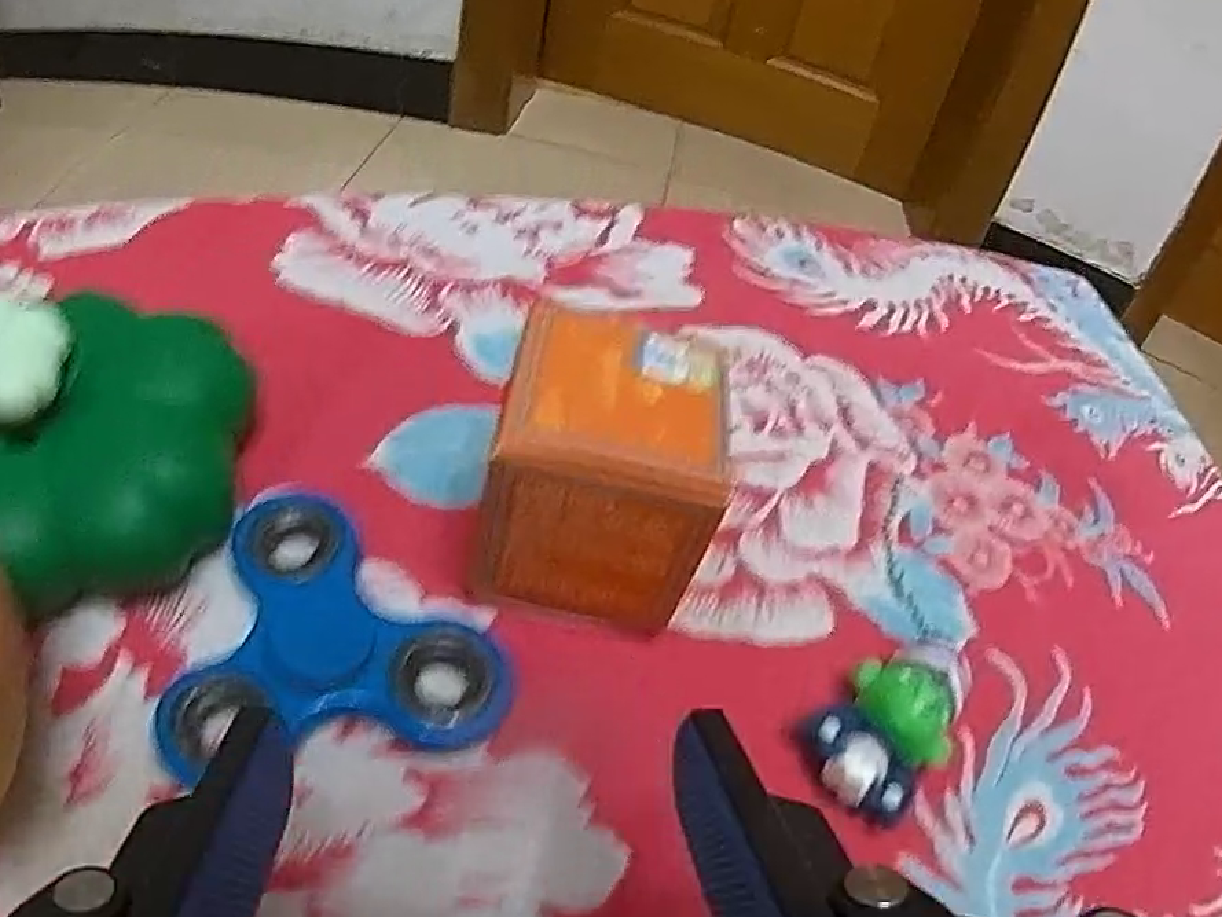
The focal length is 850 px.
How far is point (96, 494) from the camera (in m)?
0.164
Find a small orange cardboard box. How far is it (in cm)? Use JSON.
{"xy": [608, 480], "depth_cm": 14.8}
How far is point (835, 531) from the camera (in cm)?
20.8
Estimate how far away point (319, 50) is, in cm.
135.0
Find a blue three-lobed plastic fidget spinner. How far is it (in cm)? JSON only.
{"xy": [336, 641], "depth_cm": 16.4}
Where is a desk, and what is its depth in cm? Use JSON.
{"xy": [1123, 672], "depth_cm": 18.6}
